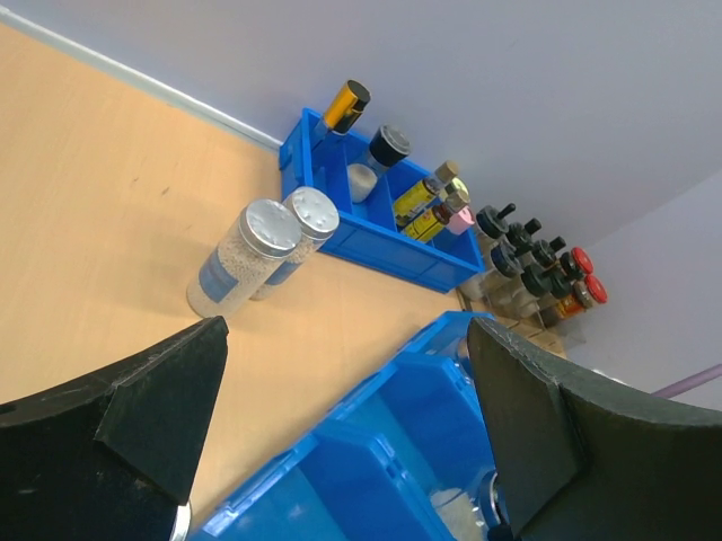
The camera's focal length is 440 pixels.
**Could you tell me how far to the left or right the jar at <264, 236> is from the fingers?**
0.081 m to the left

**In gripper-forward terms, how far away is the jar at <264, 236> from the tips?**
0.190 m

